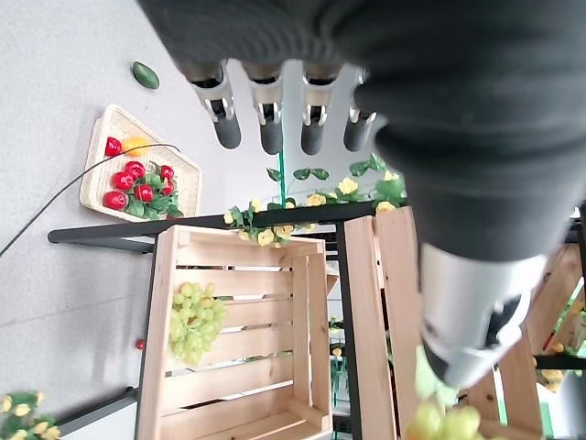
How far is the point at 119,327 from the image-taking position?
3.111ft

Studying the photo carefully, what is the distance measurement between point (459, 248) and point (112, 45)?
4.707 ft

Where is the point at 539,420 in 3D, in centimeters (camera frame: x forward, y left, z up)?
(41.9, -35.0, -26.6)

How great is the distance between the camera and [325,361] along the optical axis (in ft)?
1.927

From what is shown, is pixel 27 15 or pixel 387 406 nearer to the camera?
pixel 387 406

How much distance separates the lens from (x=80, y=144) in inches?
35.52

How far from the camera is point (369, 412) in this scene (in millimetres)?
368

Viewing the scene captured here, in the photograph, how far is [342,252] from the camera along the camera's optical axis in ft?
1.481

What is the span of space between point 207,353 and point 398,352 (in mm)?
381

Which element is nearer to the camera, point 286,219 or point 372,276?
point 372,276

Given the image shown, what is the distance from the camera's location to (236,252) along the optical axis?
66.8cm

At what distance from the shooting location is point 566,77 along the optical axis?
0.045m

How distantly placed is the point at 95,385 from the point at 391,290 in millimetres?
941

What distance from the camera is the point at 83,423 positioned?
75.2 centimetres

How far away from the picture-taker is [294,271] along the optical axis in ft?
2.410

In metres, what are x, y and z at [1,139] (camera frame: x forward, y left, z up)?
(0.712, 0.748, 0.247)

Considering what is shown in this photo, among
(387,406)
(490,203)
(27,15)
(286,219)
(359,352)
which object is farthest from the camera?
(27,15)

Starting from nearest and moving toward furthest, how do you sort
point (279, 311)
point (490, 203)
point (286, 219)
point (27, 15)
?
point (490, 203)
point (286, 219)
point (279, 311)
point (27, 15)

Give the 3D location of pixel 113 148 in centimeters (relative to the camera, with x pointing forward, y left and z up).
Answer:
(100.4, 65.0, 31.0)

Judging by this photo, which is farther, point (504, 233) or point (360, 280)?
point (360, 280)

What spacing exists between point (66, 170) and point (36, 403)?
0.621 meters

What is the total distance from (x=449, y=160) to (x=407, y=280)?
329 millimetres

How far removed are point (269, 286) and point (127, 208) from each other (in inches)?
26.24
